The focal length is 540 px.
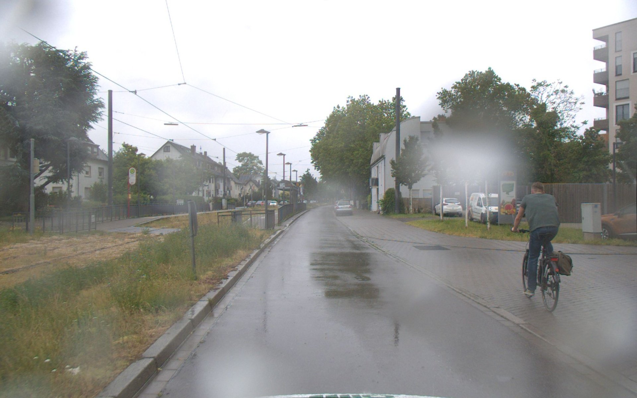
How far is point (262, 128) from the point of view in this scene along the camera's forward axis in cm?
2567

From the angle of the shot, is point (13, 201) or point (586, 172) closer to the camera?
point (13, 201)

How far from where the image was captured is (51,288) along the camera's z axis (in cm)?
732

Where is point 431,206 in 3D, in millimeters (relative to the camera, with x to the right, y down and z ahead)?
(10013, 958, 49732)

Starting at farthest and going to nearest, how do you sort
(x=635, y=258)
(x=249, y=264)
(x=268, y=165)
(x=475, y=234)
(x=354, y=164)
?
1. (x=354, y=164)
2. (x=268, y=165)
3. (x=475, y=234)
4. (x=635, y=258)
5. (x=249, y=264)

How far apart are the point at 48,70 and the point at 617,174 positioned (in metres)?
36.2

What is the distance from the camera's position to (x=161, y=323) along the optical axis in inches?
239

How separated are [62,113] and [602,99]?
2434 inches

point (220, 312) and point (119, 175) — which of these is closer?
point (220, 312)

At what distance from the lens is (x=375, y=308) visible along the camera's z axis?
24.5 ft

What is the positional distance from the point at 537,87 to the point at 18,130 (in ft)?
138

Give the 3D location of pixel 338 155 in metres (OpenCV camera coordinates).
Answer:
(2.12, -5.34, 74.95)

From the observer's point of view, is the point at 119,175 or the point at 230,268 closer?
the point at 230,268

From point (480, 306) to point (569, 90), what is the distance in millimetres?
45812

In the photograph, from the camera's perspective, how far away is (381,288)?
9.24 metres

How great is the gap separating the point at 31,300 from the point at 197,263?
301 cm

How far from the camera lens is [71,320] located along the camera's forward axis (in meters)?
5.57

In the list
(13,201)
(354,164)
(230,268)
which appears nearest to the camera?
(230,268)

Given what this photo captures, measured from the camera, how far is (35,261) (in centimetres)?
1396

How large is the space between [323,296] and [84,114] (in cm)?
3756

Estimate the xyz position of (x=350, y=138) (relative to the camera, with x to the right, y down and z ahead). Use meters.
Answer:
(3.85, -7.82, 77.08)

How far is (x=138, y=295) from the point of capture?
688cm

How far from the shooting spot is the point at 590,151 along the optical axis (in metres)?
45.1
